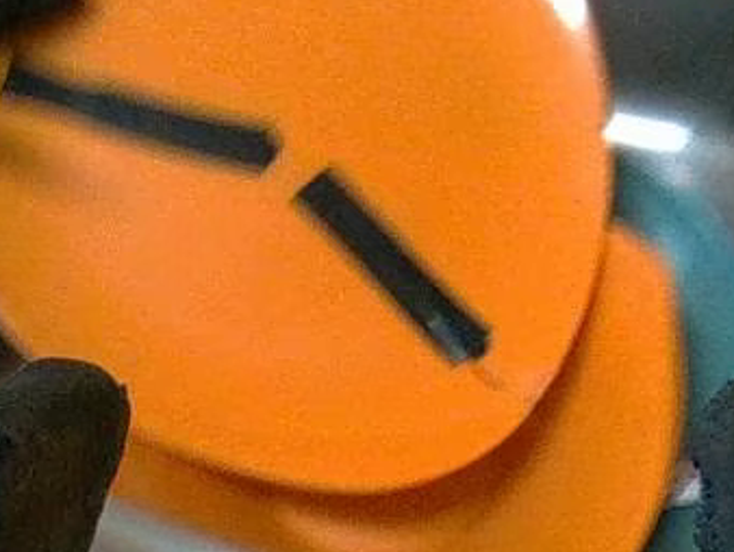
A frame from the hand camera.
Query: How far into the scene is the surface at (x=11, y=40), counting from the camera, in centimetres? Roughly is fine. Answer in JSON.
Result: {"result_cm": 30}
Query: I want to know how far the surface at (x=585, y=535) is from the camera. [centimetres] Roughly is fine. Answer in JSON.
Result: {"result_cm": 26}
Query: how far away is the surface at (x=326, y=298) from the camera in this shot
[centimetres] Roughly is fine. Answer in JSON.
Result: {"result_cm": 28}
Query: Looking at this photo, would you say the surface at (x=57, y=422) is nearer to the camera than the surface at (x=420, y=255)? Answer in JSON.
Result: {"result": true}
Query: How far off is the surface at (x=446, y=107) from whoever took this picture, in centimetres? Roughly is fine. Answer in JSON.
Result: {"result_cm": 31}
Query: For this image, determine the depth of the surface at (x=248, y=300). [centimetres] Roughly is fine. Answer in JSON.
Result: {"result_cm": 28}
